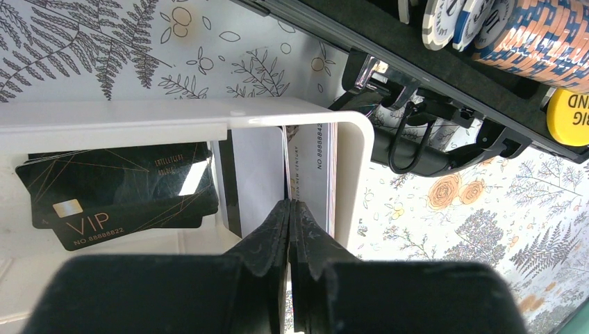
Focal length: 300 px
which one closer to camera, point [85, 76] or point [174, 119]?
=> point [174, 119]
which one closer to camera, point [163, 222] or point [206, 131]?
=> point [206, 131]
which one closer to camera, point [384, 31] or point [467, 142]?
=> point [384, 31]
